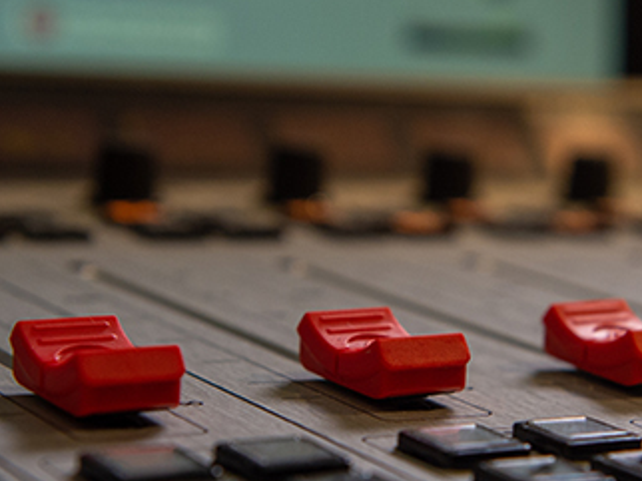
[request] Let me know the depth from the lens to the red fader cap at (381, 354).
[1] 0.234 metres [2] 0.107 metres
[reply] [1]
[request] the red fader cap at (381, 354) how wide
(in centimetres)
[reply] 1.0 centimetres
